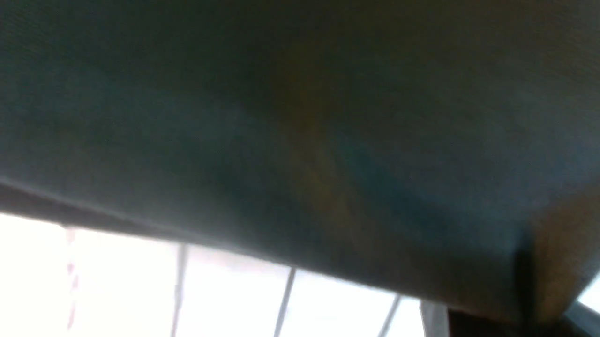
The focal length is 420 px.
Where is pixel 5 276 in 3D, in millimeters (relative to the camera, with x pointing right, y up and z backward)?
(-140, -46, -196)

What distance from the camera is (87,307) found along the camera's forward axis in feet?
0.654

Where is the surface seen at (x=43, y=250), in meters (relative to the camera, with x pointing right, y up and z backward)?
(-0.116, -0.032, -0.187)

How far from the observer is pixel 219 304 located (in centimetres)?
19.3

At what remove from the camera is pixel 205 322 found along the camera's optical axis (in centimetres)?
19.8

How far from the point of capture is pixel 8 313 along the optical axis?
20.6cm

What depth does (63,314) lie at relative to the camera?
0.202m

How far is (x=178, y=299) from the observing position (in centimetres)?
19.3

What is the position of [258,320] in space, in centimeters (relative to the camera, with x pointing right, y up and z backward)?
(-2.3, -6.6, -19.5)

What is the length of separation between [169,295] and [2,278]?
79 mm

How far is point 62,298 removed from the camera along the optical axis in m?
0.198

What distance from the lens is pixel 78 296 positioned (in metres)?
0.197

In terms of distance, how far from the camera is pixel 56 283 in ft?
0.639
